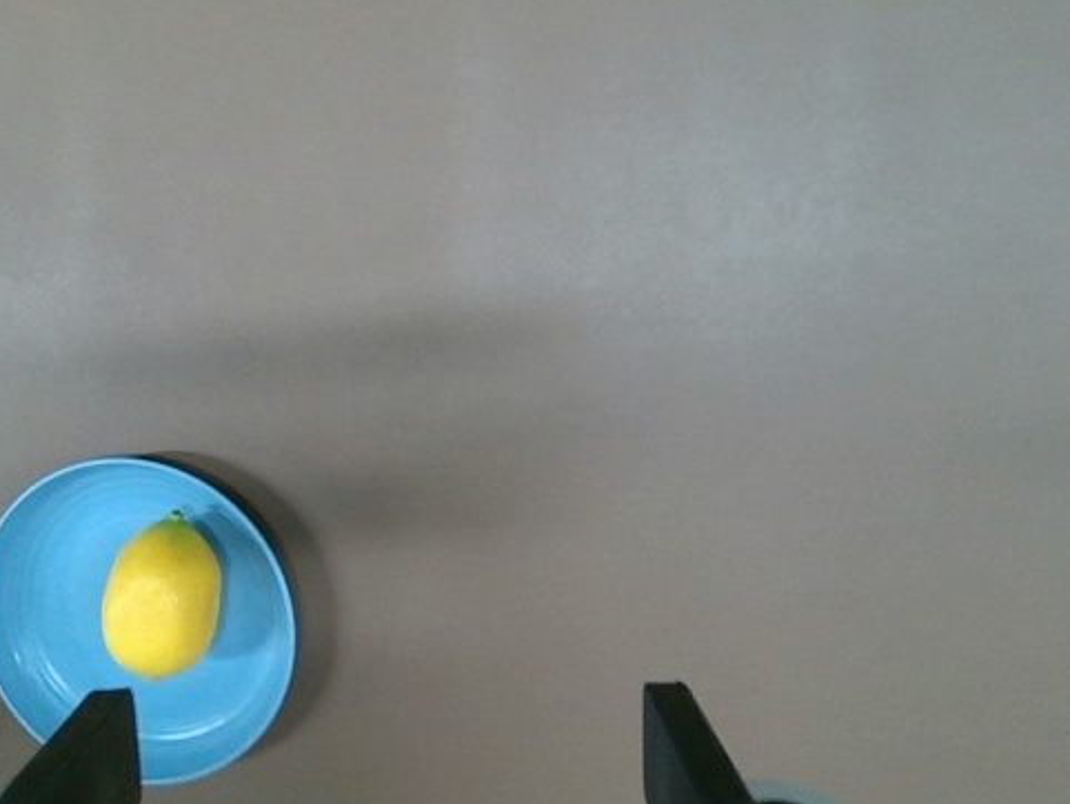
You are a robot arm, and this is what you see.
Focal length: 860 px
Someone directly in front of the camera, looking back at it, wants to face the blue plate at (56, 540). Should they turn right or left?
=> right
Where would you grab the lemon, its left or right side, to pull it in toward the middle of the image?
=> right
